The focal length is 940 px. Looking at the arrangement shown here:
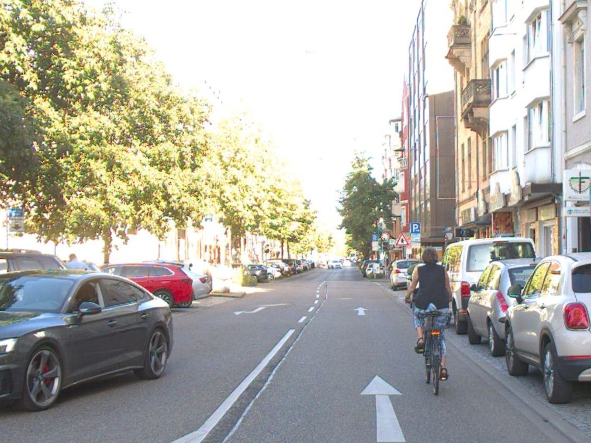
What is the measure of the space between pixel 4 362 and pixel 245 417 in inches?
94.9

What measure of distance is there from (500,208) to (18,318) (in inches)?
1291

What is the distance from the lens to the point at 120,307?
1178cm

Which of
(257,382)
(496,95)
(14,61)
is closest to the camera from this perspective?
(257,382)

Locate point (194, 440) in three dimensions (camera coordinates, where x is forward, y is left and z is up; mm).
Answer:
(8088, 858, -1786)

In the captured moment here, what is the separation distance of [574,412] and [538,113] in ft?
75.1

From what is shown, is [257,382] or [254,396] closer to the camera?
[254,396]

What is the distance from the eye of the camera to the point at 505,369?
43.1ft

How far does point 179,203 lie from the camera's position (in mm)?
38441

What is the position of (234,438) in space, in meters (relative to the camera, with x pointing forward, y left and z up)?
(8.23, 0.53, -1.80)

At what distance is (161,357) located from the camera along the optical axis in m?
12.7

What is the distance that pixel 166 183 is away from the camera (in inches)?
1552

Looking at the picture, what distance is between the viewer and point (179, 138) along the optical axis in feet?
128

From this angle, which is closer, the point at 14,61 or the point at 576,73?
the point at 14,61

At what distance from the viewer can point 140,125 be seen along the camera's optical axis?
137 feet

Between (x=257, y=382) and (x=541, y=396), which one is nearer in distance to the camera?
(x=541, y=396)

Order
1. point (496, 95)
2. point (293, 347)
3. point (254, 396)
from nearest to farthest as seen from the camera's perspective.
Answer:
point (254, 396)
point (293, 347)
point (496, 95)

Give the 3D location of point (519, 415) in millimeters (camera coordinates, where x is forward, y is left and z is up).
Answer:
(9314, -2265, -1866)

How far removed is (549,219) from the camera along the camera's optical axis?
3120 centimetres

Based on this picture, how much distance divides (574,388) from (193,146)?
3162 cm

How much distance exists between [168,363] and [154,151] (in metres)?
27.1

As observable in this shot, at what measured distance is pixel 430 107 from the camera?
249 ft

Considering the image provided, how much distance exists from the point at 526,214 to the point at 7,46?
66.3 ft
